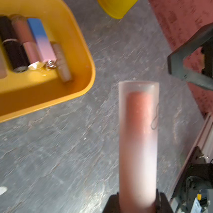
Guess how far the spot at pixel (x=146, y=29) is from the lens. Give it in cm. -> around 53.6 cm
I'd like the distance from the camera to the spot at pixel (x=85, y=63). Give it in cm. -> around 28.6 cm
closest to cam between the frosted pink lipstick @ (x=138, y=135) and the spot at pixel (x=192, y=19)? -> the frosted pink lipstick @ (x=138, y=135)
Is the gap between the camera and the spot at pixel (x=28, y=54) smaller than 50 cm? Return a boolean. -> true
